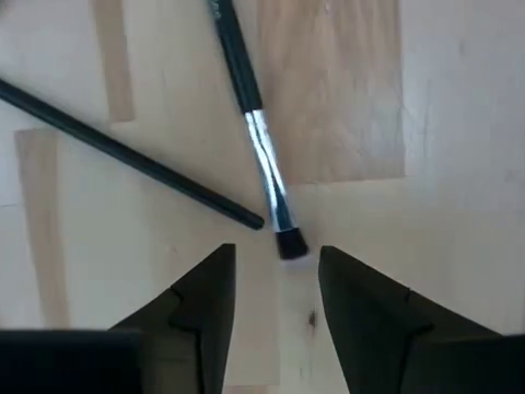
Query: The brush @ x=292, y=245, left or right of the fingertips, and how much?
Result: Right: 0.6 cm
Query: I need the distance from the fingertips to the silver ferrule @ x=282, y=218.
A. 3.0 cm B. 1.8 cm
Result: B
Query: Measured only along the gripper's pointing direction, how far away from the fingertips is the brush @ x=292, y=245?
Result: 1.4 cm
